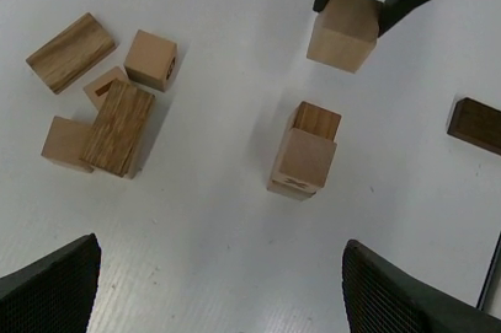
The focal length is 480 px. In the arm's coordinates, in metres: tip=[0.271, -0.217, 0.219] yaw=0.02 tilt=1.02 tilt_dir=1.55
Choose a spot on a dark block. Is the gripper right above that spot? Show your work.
Dark block: at (480, 125)
Going straight down, the gripper lands at: (210, 254)
Error right in the image ≈ 0.209 m
Error up in the image ≈ 0.104 m
Image right, in the arm's axes = (cos(yaw), sin(yaw)) = (cos(0.02), sin(0.02)) = (1.000, 0.020)
Image up, in the arm's axes = (-sin(yaw), cos(yaw)) = (-0.020, 1.000)
Move = error right * image right + error up * image up = 0.209 * (1.000, 0.020) + 0.104 * (-0.020, 1.000) = (0.207, 0.108) m
Target = tip + move = (0.271, -0.217) + (0.207, 0.108) = (0.478, -0.109) m
Distance to move = sqrt(0.207^2 + 0.108^2) = 0.233 m
Lined up (within 0.02 m)? 0.233 >= 0.02, so no
